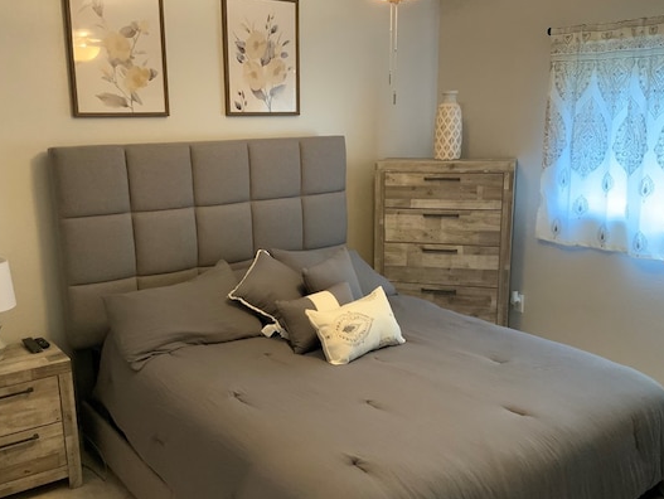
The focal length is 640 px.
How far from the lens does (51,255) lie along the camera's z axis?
9.84ft

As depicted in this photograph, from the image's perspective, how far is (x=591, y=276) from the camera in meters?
3.67

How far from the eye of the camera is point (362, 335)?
8.72 feet

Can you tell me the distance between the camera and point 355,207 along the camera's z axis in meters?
4.15

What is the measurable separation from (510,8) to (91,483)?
11.3ft

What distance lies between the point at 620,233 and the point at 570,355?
3.80ft

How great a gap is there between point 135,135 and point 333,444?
6.48 feet

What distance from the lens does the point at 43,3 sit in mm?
2832

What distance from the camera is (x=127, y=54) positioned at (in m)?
3.08

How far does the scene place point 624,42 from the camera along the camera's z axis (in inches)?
130

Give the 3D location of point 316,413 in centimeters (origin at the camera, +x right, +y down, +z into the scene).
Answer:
(-5, 55, 213)

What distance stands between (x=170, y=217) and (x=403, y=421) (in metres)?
1.65

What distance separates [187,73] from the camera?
331 centimetres

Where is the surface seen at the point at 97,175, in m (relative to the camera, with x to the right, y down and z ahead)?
(-1.07, -0.34, 2.90)

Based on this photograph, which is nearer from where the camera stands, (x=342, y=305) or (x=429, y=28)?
(x=342, y=305)

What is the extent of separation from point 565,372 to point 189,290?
1647 millimetres

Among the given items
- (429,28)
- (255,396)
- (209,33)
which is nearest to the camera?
(255,396)

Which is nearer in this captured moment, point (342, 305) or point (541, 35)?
point (342, 305)

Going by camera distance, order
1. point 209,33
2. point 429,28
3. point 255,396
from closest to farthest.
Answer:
point 255,396
point 209,33
point 429,28

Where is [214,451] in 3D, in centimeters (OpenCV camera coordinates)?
(-38, 66, 207)

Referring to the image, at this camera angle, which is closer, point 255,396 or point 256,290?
point 255,396

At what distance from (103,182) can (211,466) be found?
1.48 meters

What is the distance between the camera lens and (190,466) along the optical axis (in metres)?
2.17
